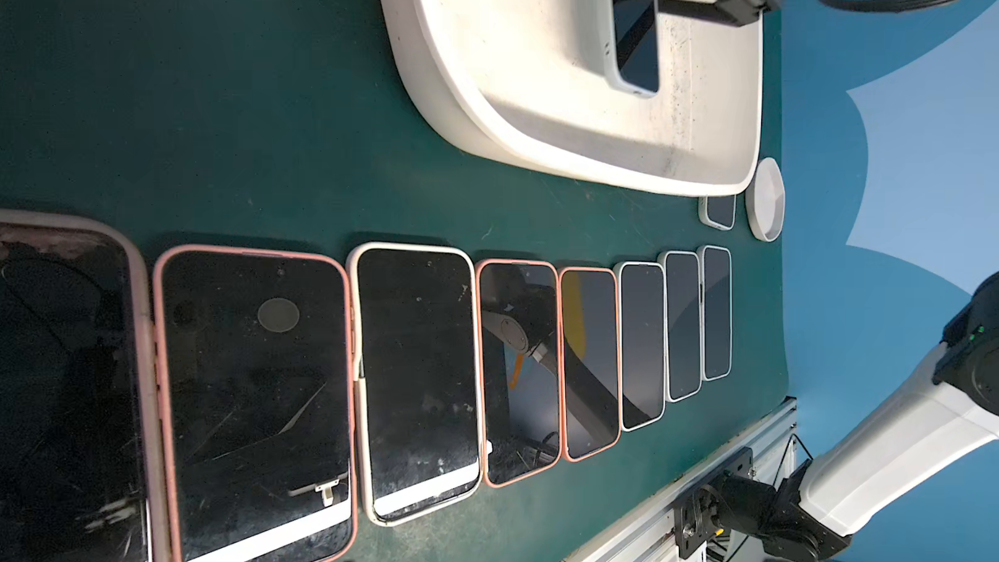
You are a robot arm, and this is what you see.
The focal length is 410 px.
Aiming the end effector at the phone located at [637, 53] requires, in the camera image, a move up.
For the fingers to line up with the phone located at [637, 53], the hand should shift 5.6 centimeters right.
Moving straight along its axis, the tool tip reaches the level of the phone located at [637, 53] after 29.5 centimeters.
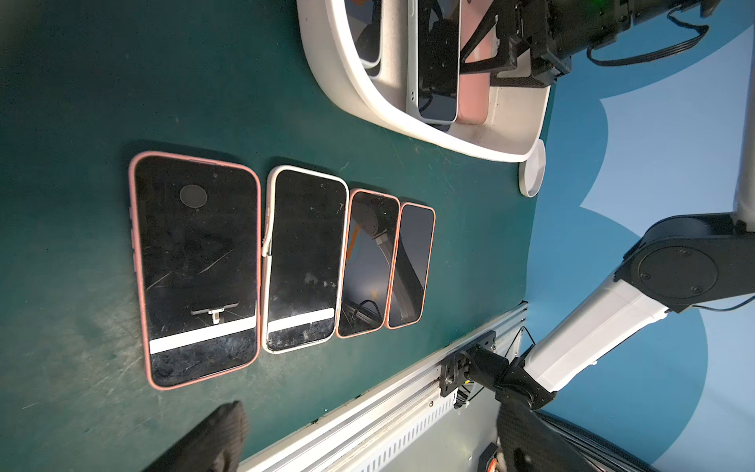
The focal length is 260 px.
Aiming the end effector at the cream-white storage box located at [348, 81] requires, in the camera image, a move up.
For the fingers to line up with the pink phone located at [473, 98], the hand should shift 13.7 centimeters right.
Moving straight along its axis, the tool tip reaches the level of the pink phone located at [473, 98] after 34.6 centimeters.
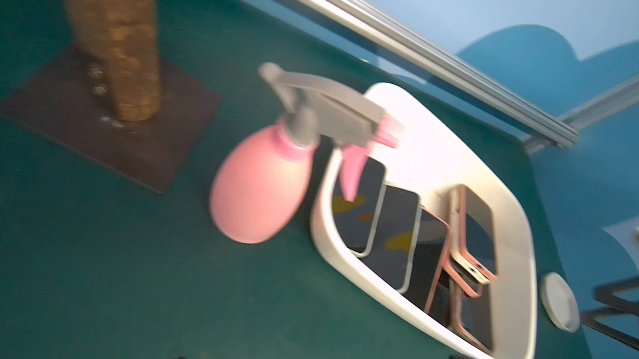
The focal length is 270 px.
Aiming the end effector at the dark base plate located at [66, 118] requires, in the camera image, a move up.
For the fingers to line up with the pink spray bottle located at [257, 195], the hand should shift 5.1 centimeters left.
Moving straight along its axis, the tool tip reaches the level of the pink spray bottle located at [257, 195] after 13.6 centimeters.
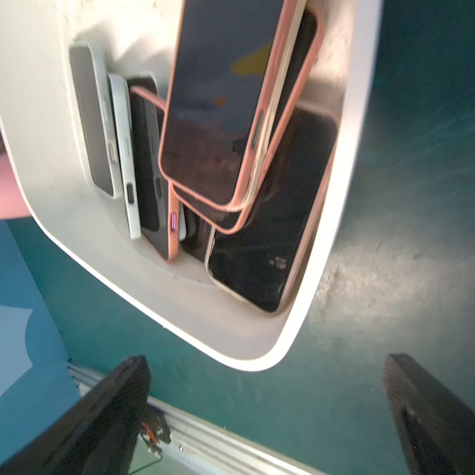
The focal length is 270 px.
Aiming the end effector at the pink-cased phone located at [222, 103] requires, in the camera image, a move up.
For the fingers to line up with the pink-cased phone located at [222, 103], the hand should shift 2.9 centimeters left.
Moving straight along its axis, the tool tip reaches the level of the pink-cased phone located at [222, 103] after 11.1 centimeters.
